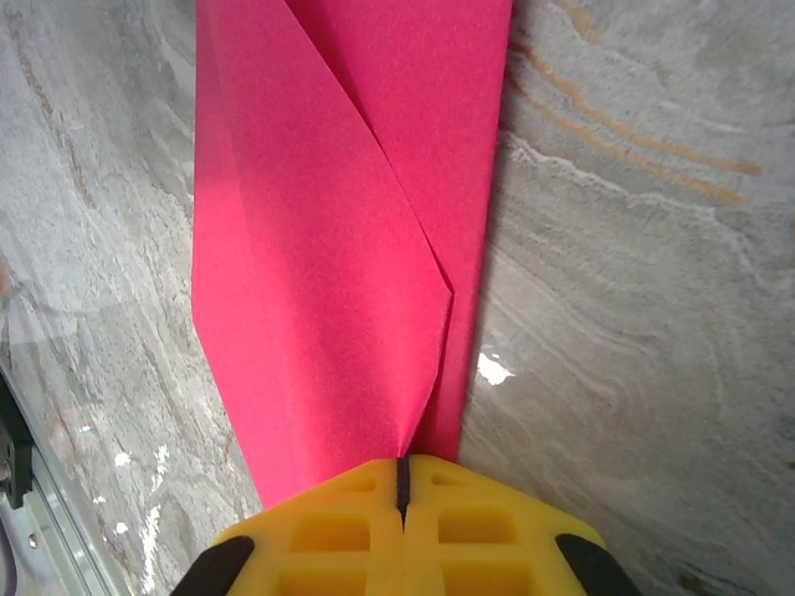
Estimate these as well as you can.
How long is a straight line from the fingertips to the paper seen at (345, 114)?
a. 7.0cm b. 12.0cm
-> a
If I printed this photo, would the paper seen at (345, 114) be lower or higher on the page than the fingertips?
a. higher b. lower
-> a
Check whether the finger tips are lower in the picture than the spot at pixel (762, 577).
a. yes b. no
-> b
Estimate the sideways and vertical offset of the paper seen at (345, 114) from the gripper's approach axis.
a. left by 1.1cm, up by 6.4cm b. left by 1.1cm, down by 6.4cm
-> a
